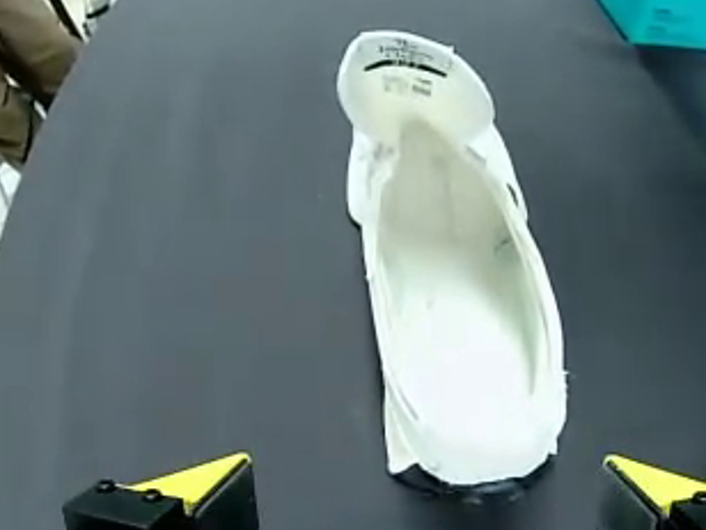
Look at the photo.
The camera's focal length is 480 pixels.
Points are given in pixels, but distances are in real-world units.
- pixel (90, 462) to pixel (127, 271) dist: 144mm.
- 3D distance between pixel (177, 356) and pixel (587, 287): 272mm.
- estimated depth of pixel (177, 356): 305mm.
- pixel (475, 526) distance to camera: 226mm.
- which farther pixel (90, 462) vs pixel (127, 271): Pixel (127, 271).
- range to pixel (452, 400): 223mm.
